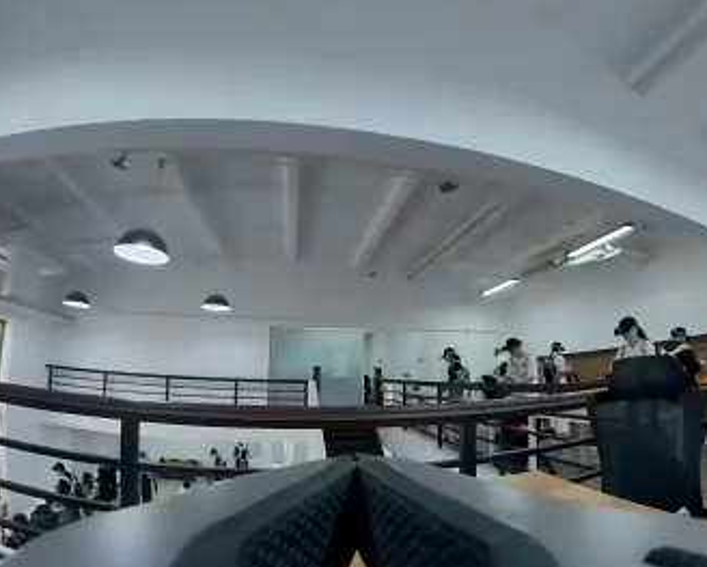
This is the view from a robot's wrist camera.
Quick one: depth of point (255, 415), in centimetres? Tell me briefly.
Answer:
The range from the camera to point (255, 415) is 102.5 centimetres.
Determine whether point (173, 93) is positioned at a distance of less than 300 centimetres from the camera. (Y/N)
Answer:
Y.
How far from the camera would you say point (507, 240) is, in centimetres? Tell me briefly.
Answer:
The depth of point (507, 240) is 541.3 centimetres.
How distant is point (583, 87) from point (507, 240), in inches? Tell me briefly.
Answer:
The direct distance between point (507, 240) and point (583, 87) works out to 144.7 inches.
